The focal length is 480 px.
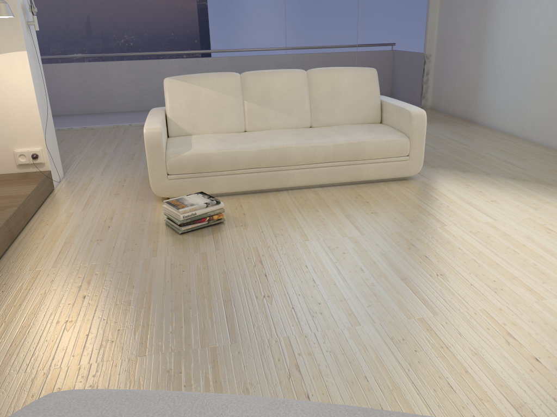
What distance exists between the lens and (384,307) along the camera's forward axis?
2206 mm

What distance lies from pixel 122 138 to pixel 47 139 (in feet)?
6.20

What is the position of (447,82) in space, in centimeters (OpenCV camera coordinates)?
(230, -172, 656)

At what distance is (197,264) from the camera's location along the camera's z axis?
2648mm

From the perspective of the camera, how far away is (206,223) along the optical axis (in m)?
3.12

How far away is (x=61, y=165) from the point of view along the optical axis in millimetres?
4255

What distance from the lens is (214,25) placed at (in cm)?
619

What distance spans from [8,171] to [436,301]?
3.39 metres

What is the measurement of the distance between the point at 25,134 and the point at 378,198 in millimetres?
2780

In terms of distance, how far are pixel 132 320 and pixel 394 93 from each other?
18.9 ft

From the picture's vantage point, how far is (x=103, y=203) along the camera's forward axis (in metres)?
3.62

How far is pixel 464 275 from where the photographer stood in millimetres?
2462

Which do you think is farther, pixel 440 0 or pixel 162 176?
pixel 440 0

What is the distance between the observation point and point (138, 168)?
14.7ft

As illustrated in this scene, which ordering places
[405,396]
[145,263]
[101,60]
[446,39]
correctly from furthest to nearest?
1. [101,60]
2. [446,39]
3. [145,263]
4. [405,396]

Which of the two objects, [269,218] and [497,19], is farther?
[497,19]

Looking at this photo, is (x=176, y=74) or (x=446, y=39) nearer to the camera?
(x=446, y=39)

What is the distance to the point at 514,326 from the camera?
2.04 meters

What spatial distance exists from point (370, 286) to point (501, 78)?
4.14 metres

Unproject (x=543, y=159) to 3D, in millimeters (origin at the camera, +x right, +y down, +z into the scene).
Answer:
(2418, -444, 4399)

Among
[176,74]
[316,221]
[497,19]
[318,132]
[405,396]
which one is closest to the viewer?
[405,396]

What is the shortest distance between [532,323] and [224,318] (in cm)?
132

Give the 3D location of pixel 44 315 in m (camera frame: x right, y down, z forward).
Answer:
(-1.07, 0.49, 2.22)
